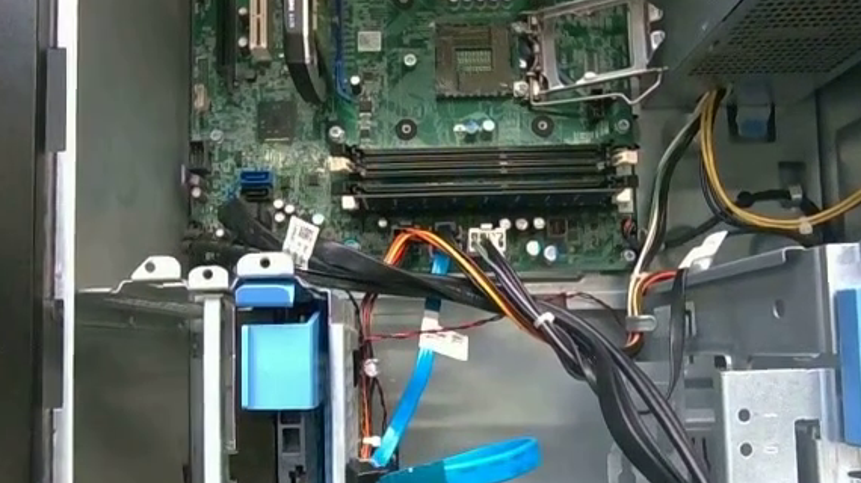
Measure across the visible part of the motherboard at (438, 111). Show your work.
Actual size ≈ 24.3 cm
Endpoints: (192, 111), (633, 111)
Size in the image = 633 - 192 = 441 px
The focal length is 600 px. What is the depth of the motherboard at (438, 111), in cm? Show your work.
Distance from the camera = focal length · actual size / size in the image = 600 · 24.3 / 441 = 33.1 cm
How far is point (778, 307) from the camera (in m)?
0.203
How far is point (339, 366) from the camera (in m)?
0.193
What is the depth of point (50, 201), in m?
0.175
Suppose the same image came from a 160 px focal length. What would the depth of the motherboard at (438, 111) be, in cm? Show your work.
Distance from the camera = focal length · actual size / size in the image = 160 · 24.3 / 441 = 8.8 cm
